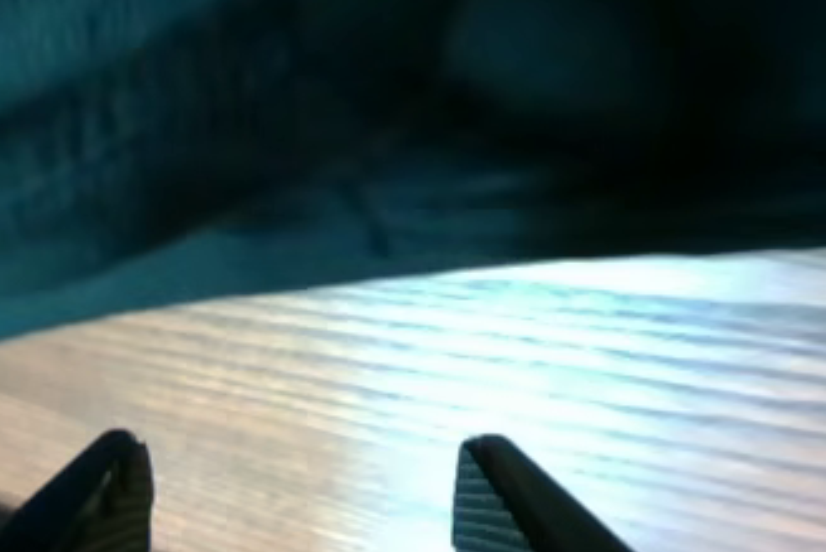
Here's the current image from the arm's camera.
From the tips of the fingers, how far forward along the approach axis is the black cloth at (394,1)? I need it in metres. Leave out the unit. 0.065
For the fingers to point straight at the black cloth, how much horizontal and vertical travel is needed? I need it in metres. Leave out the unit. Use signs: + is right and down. [0.015, -0.041]
